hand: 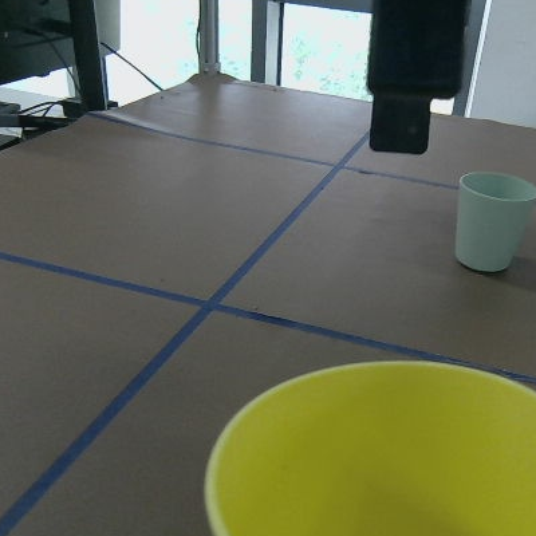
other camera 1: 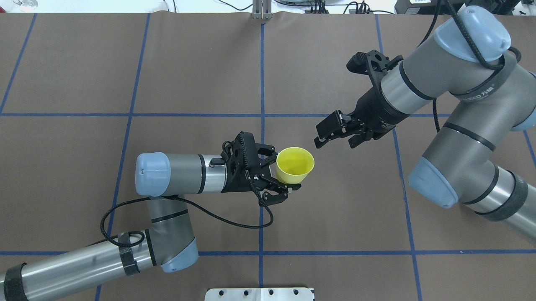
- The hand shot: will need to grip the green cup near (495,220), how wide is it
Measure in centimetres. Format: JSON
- {"value_cm": 6.7}
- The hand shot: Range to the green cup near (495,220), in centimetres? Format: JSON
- {"value_cm": 60.6}
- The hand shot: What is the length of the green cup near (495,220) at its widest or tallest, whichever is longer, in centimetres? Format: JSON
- {"value_cm": 10.6}
